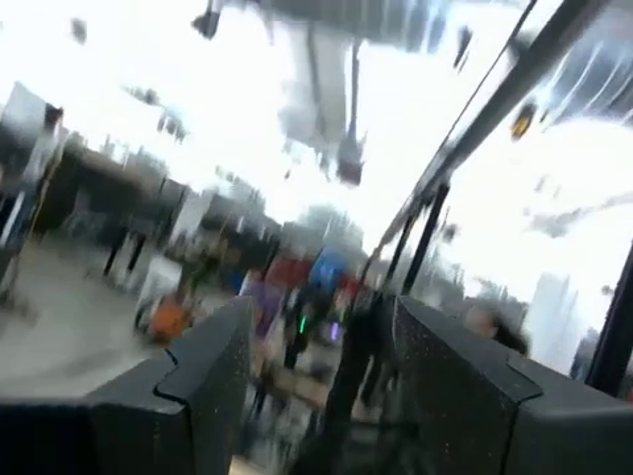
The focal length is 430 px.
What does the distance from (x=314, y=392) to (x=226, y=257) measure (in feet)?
10.689

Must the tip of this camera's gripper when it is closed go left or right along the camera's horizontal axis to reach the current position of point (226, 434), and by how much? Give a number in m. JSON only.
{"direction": "left", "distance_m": 0.020}

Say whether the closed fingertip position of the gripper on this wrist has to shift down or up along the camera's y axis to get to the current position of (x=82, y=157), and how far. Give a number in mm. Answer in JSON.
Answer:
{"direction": "up", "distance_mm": 951}

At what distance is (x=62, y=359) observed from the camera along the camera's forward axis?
3.059 m

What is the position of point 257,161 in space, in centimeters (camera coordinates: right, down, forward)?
(-69.2, -88.3, 496.3)

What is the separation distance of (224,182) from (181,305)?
1.496m

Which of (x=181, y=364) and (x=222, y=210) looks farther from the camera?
(x=222, y=210)

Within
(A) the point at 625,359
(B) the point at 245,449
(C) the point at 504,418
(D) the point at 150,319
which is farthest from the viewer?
(D) the point at 150,319

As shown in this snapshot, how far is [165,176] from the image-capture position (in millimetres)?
4940

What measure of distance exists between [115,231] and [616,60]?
4.840m

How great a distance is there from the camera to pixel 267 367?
1919mm

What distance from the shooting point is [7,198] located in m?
3.719

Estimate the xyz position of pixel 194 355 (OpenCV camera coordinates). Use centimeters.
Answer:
(-2.0, 2.0, 6.9)

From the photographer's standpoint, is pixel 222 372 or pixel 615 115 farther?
pixel 615 115

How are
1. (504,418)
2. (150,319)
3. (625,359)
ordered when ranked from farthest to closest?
1. (150,319)
2. (625,359)
3. (504,418)

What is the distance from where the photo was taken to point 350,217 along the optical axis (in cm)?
492.4

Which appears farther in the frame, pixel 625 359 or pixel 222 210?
pixel 222 210

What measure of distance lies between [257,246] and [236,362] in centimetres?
488.5

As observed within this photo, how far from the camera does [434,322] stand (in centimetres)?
8.8

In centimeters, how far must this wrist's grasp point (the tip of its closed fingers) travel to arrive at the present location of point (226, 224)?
495.7

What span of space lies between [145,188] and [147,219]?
375 mm

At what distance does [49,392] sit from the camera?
2.586 metres

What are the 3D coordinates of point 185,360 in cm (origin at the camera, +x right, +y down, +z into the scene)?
(-2.1, 2.0, 6.7)

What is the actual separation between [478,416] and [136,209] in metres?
5.357

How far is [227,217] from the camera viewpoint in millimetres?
4953

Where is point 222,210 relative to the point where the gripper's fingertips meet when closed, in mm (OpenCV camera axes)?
(-1114, -336, 4847)

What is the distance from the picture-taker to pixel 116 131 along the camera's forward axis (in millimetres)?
4815
